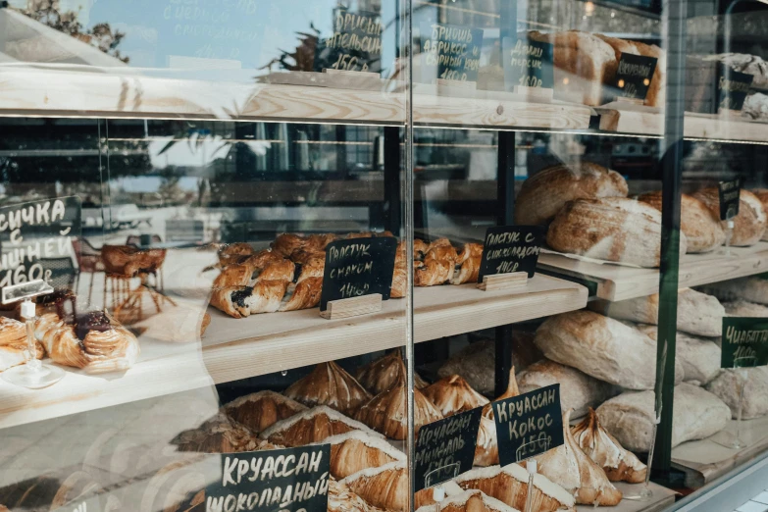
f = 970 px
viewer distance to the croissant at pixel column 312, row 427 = 1.139 m.
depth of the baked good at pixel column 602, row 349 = 1.414 m.
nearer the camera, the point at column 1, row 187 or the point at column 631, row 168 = The point at column 1, row 187.
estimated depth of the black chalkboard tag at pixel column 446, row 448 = 1.178 m.
